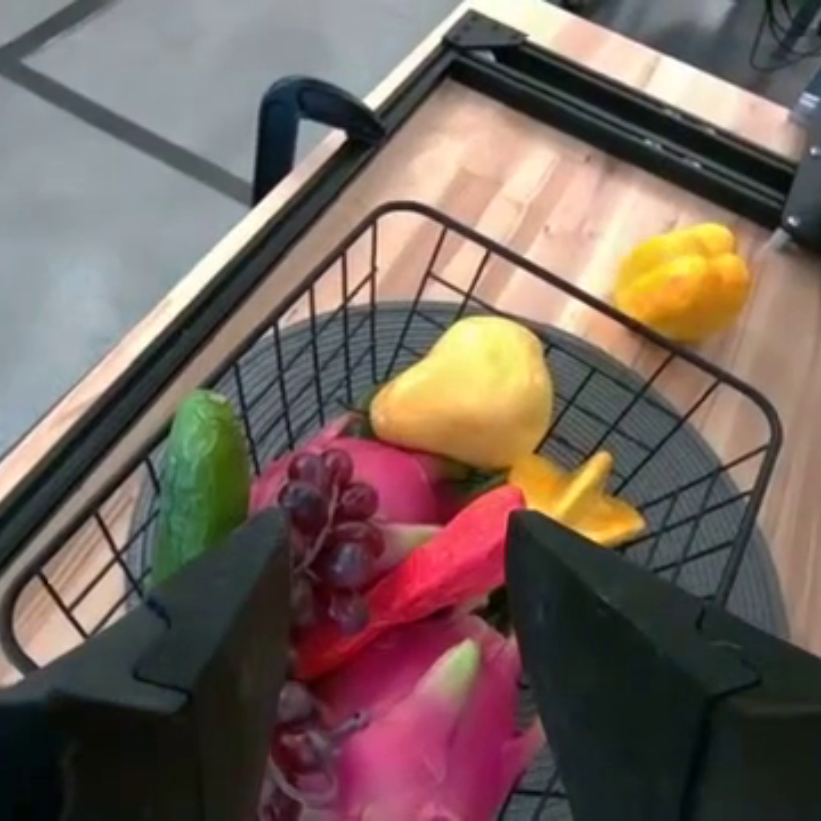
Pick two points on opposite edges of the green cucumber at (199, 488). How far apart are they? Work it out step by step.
Physical size: about 3.6 cm
Opposite edges: (160, 484), (248, 494)
Size in the image = sqrt((248 - 160)^2 + (494 - 484)^2) = 89 px
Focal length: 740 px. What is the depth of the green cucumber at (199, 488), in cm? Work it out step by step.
Depth = focal length * physical size / size in the image = 740 * 3.6 / 89 = 29.9 cm
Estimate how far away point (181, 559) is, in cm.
29.8
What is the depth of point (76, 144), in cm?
192.7
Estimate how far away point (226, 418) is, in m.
0.305
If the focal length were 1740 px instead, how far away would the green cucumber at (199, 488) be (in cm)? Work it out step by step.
Depth = focal length * physical size / size in the image = 1740 * 3.6 / 89 = 70.4 cm
